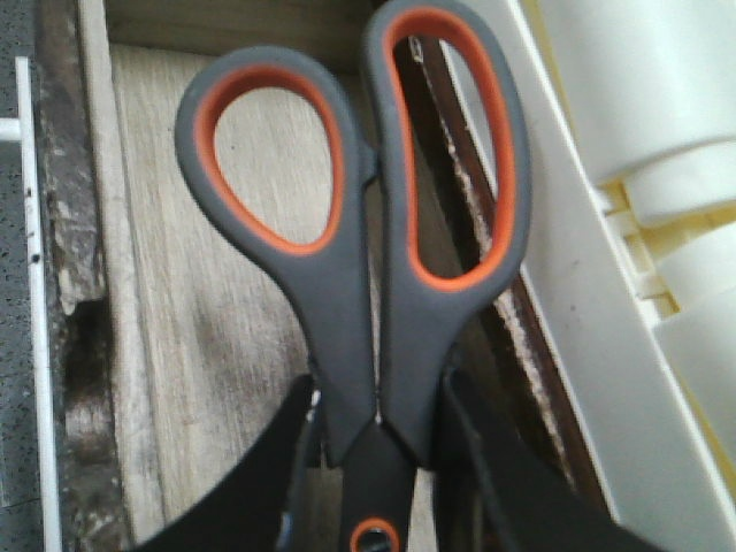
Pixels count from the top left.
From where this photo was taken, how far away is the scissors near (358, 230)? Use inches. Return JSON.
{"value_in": 4.4}
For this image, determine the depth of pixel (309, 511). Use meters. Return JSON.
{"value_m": 0.078}
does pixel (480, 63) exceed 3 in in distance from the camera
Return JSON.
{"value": true}
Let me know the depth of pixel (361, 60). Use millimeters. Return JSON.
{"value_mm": 111}
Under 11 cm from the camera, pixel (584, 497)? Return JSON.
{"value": false}
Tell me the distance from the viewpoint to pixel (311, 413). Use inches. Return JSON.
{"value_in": 3.7}
